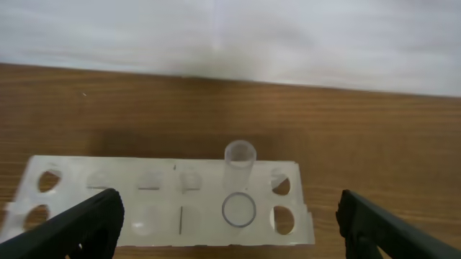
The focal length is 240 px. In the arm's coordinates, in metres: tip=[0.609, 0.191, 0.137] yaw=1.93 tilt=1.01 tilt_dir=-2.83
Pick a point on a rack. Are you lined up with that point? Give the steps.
Rack: at (166, 201)
Spot straight below the gripper: (221, 224)
Error right in the picture ≈ -0.036 m
Error up in the picture ≈ 0.012 m
Picture right, in the arm's axes = (cos(yaw), sin(yaw)) = (cos(1.93), sin(1.93)) = (-0.352, 0.936)
Picture up, in the arm's axes = (-sin(yaw), cos(yaw)) = (-0.936, -0.352)
Move = error right × picture right + error up × picture up = -0.036 × (-0.352, 0.936) + 0.012 × (-0.936, -0.352) = (0.001, -0.038) m
Target = tip + move = (0.609, 0.191) + (0.001, -0.038) = (0.610, 0.153) m
Length of the move = √(0.001² + (-0.038)²) = 0.038 m
Lined up (within 0.02 m)? 0.038 ≥ 0.02, so no
